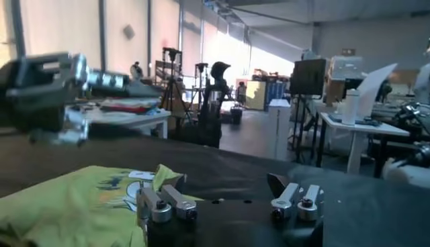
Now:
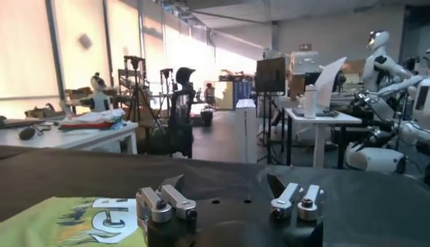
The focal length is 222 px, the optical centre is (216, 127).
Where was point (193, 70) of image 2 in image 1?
[229, 66]
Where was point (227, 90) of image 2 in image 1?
[259, 91]
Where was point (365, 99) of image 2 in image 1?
[414, 112]
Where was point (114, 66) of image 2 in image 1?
[152, 57]
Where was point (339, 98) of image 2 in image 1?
[382, 109]
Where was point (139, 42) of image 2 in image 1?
[178, 36]
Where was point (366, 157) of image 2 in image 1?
[408, 175]
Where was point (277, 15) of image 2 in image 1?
[321, 16]
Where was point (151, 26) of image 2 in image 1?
[191, 21]
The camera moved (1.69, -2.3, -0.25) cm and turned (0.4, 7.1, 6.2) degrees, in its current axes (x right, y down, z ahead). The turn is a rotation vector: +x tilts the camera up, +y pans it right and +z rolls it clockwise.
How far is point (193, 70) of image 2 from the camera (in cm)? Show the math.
Same point in image 1: (229, 66)
Lens distortion: small
Corrected for the turn = (229, 66) rotated by (-0.4, -7.1, -6.2) degrees = (195, 68)
Parallax in x = 195 − 193 = 2 px, too small to triangulate
Estimated depth ≈ 211.4 cm
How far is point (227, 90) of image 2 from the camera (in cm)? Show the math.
Same point in image 1: (259, 91)
Lens distortion: small
Corrected for the turn = (259, 91) rotated by (-0.4, -7.1, -6.2) degrees = (227, 90)
Parallax in x = 227 − 227 = 0 px, too small to triangulate
Estimated depth ≈ 682.9 cm
